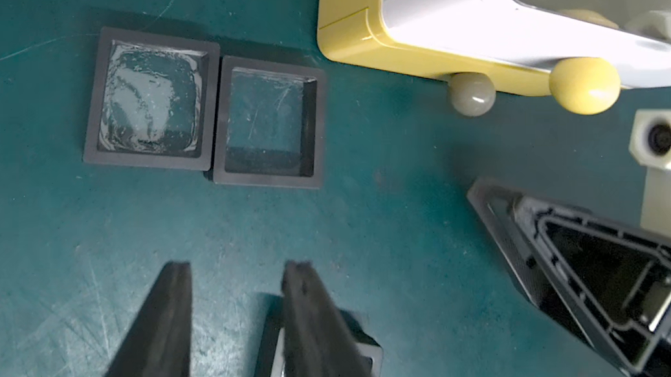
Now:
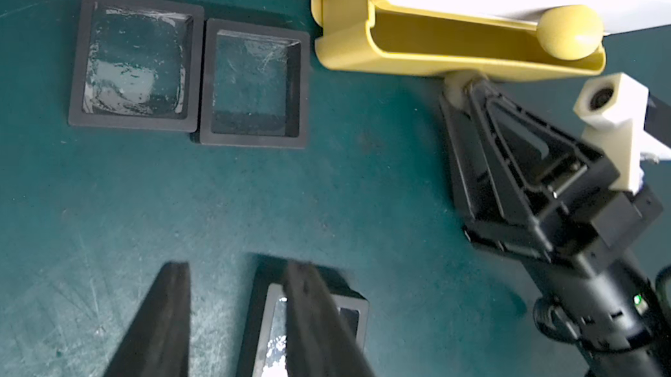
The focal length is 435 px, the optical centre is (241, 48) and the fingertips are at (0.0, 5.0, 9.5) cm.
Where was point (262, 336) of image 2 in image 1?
out of view
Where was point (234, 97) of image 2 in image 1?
[248, 134]
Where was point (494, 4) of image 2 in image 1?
[503, 50]
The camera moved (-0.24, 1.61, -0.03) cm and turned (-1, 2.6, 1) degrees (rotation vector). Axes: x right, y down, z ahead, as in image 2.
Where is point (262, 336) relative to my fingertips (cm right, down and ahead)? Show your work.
In image 1: out of view, so can't triangulate
Estimated depth: about 24.2 cm
Right of the camera: about 1.2 cm
Down from the camera: about 15.1 cm
From the fingertips = (right, down, depth) - fingertips = (1.2, 15.1, 24.2) - (0.0, 5.0, 9.5) = (1.2, 10.1, 14.7) cm
Between the fingers? no
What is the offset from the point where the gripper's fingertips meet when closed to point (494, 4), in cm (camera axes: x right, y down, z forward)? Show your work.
In image 1: (503, 50)
Lens distortion: small, but non-square pixels can throw off triangulation
Estimated depth: about 22.7 cm
Right of the camera: about 13.2 cm
Down from the camera: about -2.1 cm
From the fingertips = (right, down, depth) - fingertips = (13.2, -2.1, 22.7) - (0.0, 5.0, 9.5) = (13.2, -7.1, 13.2) cm
Between the fingers? no
